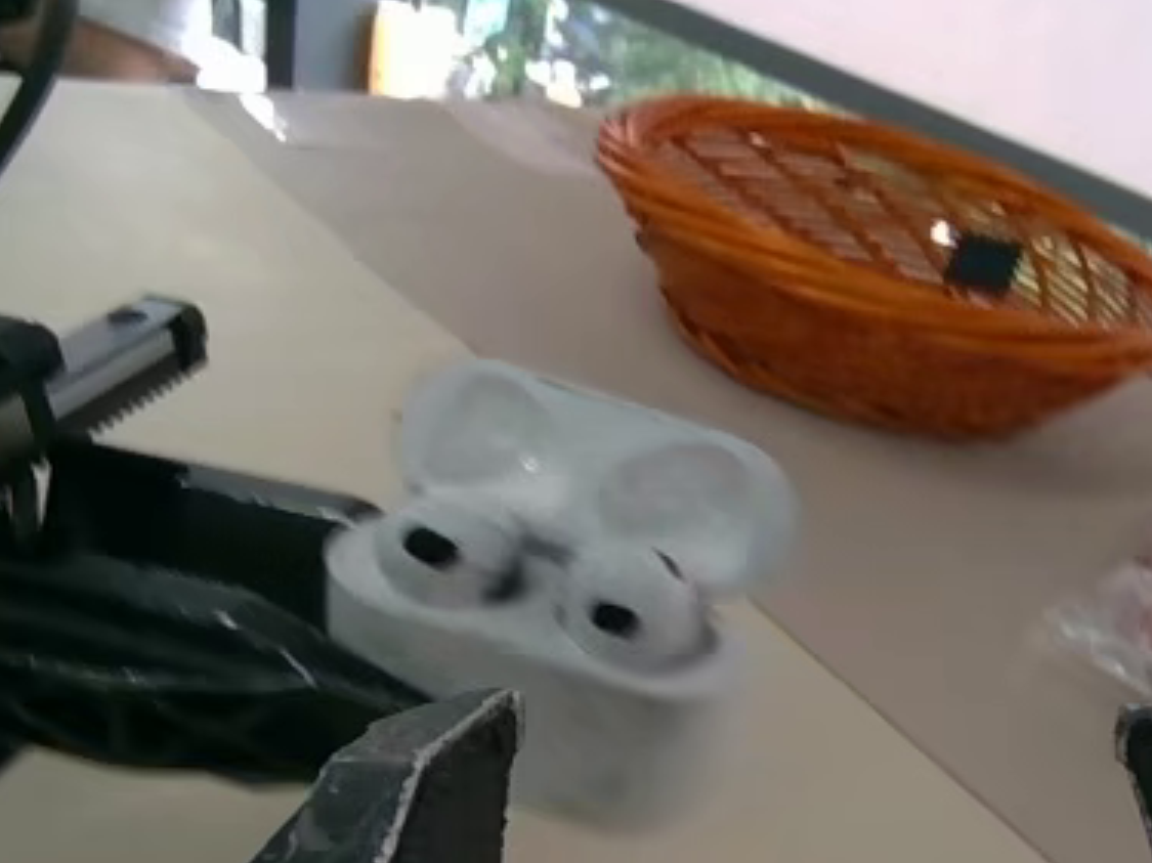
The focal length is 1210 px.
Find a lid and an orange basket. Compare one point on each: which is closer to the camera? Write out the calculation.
Lid: at (585, 465), depth ≈ 15.8 cm
Orange basket: at (812, 284), depth ≈ 43.3 cm
Comparison: 15.8 < 43.3
Closer to the camera: lid
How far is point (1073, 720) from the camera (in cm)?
37.1
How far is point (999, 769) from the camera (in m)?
0.342
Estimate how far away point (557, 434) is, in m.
0.159
